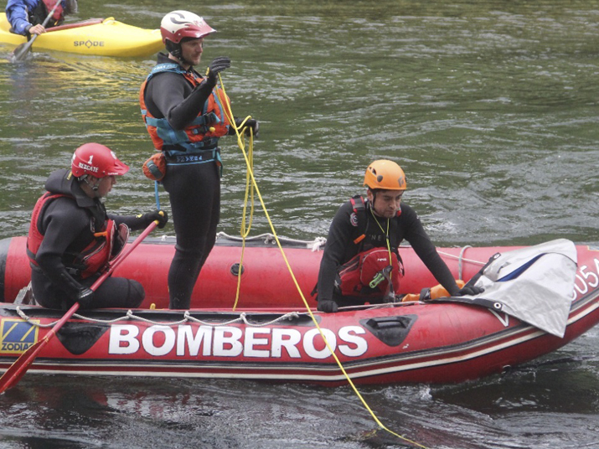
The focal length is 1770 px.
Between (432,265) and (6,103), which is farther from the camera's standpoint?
(6,103)

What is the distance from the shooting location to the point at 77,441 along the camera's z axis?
29.6 feet

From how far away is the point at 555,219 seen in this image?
15.3 meters

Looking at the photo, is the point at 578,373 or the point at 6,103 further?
the point at 6,103

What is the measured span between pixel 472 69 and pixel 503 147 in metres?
6.77

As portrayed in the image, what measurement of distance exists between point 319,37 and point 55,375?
1977cm

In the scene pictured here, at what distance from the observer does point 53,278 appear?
9.46 meters

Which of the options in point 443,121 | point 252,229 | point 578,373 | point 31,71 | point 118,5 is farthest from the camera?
point 118,5

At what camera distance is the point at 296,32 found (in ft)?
98.6

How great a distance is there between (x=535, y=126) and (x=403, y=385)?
36.1ft

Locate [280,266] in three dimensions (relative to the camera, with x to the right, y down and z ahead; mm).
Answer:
(-125, 275, 11538)

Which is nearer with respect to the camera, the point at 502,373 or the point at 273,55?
the point at 502,373

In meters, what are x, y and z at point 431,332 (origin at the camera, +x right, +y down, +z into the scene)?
(0.73, 0.60, 9.74)

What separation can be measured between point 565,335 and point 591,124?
440 inches

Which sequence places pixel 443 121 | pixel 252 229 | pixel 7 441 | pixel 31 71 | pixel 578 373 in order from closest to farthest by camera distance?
pixel 7 441, pixel 578 373, pixel 252 229, pixel 443 121, pixel 31 71

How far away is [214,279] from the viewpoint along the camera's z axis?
1149 centimetres

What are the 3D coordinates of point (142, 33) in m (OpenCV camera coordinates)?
(-2.34, -2.84, 26.30)

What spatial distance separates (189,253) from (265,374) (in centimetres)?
86

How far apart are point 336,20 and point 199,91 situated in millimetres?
23600

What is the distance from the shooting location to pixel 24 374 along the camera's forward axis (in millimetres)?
10132

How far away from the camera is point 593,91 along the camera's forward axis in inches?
929

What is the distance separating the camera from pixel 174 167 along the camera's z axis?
9696 millimetres

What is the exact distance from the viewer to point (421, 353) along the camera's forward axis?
9.76 meters
